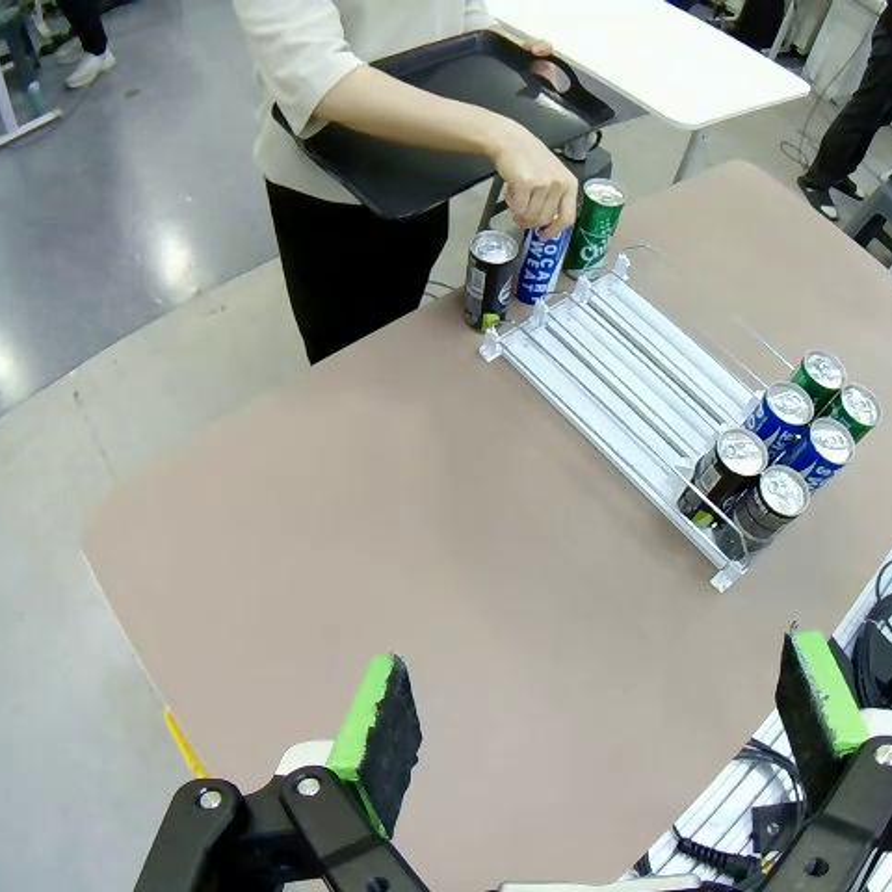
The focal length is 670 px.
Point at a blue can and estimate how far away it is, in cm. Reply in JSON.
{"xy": [785, 409], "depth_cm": 62.1}
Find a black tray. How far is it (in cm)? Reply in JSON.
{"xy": [480, 69], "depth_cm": 84.3}
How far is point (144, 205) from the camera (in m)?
1.976
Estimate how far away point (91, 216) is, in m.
1.914
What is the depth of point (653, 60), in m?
1.293
